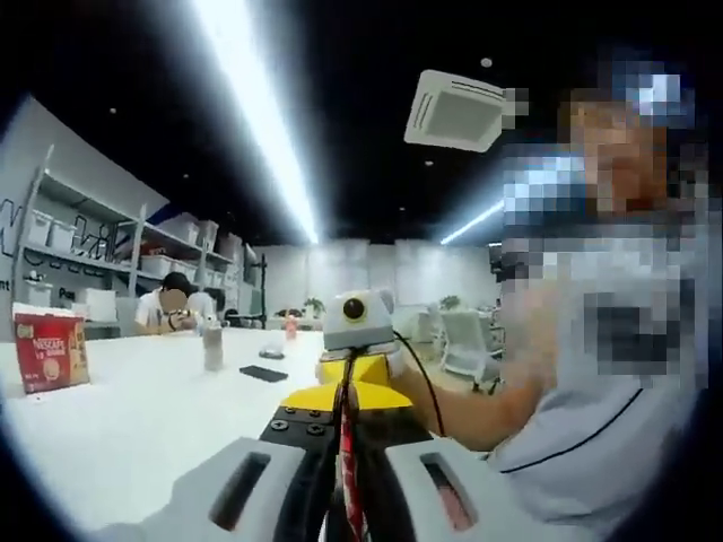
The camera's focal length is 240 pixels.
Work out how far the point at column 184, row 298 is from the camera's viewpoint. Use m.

The point at column 184, row 298 sits about 1.470 m away.

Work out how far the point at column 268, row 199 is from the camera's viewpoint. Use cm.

Roughly 355.2 cm from the viewpoint.

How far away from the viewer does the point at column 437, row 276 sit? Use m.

Close to 4.957 m.

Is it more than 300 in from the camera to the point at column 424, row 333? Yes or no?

No.

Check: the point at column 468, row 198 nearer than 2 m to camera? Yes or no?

No.

